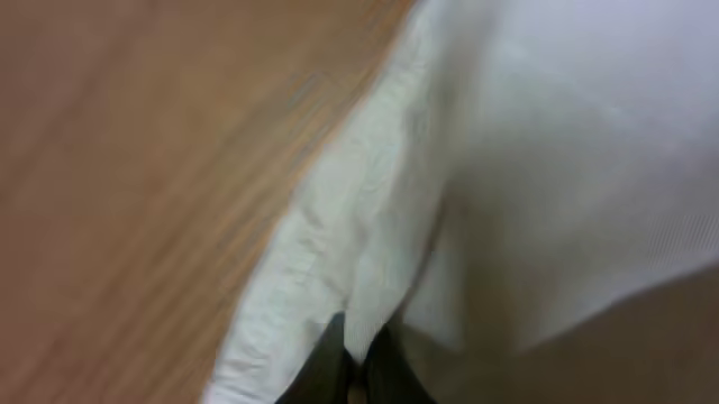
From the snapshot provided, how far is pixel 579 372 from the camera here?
13.7 cm

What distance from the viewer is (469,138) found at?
0.460 feet

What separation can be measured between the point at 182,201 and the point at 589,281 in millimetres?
177

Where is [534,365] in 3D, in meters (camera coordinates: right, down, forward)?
(0.069, 0.064, 0.141)

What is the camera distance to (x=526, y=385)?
0.14 m

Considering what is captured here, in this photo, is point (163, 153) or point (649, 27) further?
point (163, 153)

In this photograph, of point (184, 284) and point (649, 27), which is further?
point (184, 284)

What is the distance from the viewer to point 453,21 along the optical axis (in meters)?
0.14

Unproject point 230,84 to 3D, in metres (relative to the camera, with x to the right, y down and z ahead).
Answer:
(-0.058, -0.054, 0.168)

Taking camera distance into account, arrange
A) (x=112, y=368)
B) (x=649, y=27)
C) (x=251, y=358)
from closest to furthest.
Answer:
(x=649, y=27) < (x=251, y=358) < (x=112, y=368)

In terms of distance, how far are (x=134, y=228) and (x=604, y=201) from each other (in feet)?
0.68

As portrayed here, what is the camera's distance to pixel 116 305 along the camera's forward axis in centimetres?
18.3

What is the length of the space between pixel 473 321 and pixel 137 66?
0.640ft

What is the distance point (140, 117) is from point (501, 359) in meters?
0.20

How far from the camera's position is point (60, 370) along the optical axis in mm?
192

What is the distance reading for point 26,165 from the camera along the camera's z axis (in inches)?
7.62

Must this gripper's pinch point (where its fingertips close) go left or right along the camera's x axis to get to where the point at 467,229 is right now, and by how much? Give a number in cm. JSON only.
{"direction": "right", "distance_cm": 4.4}

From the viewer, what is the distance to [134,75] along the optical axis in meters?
0.18

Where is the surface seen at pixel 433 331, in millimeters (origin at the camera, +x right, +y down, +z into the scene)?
(31, 53, 147)

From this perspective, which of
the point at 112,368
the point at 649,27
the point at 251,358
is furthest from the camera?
the point at 112,368

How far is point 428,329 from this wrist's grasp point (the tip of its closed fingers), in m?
0.06

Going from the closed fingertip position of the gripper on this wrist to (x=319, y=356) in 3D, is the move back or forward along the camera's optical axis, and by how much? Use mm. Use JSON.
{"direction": "back", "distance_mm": 26}

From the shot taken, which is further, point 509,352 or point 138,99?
point 138,99

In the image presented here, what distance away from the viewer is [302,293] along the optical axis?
156 millimetres

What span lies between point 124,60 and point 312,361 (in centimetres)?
18.5

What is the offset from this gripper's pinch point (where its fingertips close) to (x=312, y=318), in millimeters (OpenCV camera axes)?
(-18, 15, 60)
